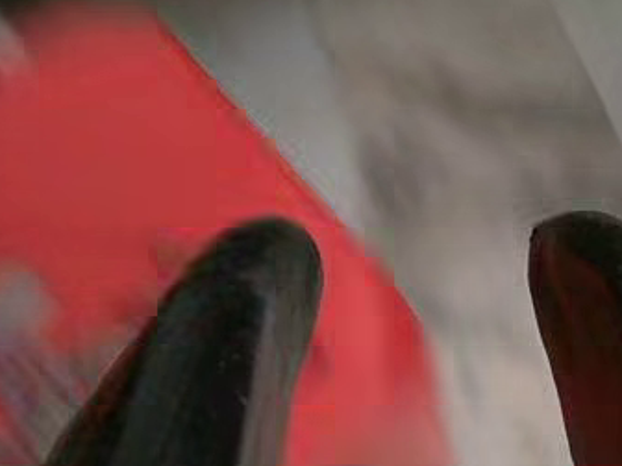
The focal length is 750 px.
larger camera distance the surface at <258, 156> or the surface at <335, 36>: surface at <335, 36>
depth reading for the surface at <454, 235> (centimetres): 83
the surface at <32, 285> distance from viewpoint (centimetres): 34
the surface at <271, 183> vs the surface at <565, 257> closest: surface at <565, 257>
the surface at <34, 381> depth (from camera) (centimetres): 32
